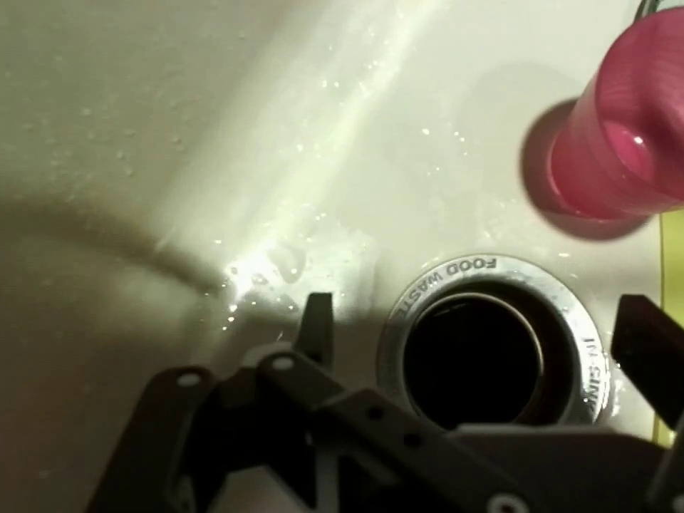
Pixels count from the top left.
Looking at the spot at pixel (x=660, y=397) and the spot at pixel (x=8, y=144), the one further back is the spot at pixel (x=8, y=144).
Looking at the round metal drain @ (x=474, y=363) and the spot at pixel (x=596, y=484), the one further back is the round metal drain @ (x=474, y=363).
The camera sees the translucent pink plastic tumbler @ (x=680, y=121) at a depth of 23.9 cm.
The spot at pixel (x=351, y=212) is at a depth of 26.5 cm.
